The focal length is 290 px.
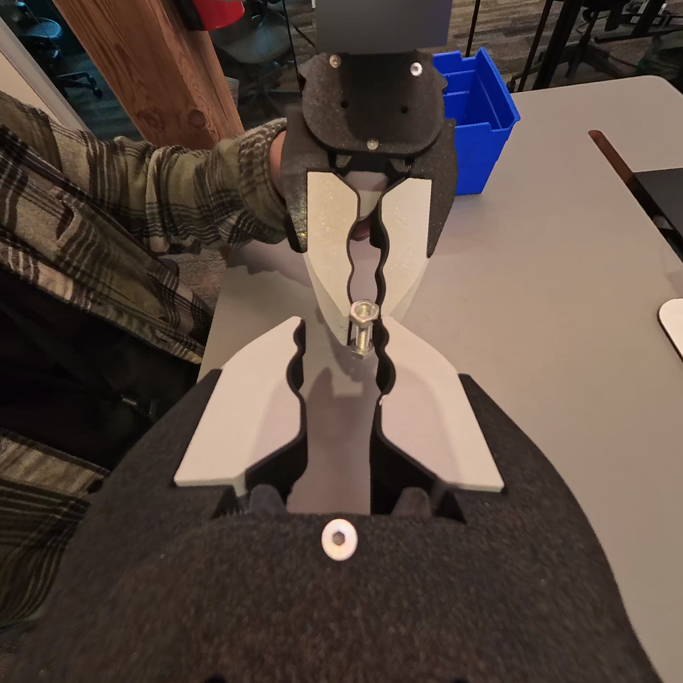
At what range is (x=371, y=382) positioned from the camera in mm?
316

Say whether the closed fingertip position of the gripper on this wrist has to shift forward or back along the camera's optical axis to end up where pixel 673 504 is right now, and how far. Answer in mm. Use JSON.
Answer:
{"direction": "forward", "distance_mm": 91}

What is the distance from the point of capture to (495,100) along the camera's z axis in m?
0.393

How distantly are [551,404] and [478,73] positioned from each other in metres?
0.504

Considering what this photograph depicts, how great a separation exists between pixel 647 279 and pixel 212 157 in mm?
496

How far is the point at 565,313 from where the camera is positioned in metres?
0.327

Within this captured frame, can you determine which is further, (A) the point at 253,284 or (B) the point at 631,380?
(A) the point at 253,284

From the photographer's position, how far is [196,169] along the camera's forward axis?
0.297m

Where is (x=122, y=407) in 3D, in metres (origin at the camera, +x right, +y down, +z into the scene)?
(-0.219, 0.066, 0.287)

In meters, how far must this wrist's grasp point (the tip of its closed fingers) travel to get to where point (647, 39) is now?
3.646

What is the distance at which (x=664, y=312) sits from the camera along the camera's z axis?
0.310 m

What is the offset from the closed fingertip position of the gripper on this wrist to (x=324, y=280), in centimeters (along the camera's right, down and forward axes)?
(-0.9, -2.3, 0.9)

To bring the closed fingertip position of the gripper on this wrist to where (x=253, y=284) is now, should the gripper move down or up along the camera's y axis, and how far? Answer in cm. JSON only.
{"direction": "up", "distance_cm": 7.1}

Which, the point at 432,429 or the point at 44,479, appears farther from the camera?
the point at 44,479

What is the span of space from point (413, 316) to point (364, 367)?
0.090 metres

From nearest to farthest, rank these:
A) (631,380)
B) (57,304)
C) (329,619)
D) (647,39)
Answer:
(329,619), (57,304), (631,380), (647,39)

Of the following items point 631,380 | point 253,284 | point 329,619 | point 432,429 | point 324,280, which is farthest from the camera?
point 253,284

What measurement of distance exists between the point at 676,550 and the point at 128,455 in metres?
0.371

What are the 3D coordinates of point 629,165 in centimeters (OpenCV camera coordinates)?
(42.9, -26.2, 42.7)

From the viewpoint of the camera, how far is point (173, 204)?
32.2cm

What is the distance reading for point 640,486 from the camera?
0.244 metres

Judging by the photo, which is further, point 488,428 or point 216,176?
point 216,176

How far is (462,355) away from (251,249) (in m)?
0.335

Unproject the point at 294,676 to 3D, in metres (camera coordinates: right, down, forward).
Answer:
(-0.006, 0.042, 0.036)

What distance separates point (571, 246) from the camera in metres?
0.370

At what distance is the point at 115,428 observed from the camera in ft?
0.908

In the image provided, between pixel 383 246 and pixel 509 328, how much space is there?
0.783ft
